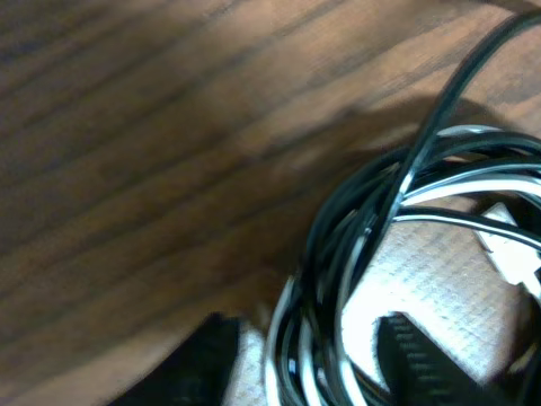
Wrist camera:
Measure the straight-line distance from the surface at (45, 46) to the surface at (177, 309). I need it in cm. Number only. 7.6
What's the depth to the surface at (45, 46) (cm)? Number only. 9.6
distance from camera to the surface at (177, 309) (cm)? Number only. 10.9
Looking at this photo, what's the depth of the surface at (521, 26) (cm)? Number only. 11.0
